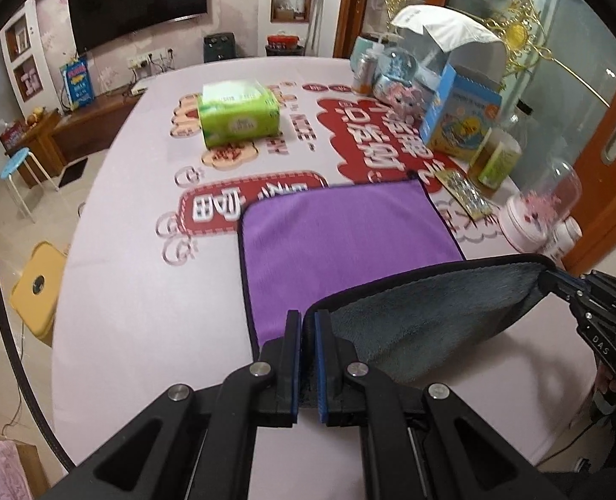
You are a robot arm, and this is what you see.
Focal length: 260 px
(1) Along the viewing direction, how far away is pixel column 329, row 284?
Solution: 11.2 inches.
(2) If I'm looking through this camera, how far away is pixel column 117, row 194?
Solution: 13.2 inches.
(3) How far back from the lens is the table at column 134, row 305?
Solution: 9.8 inches.
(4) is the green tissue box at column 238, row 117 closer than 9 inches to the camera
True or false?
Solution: False.
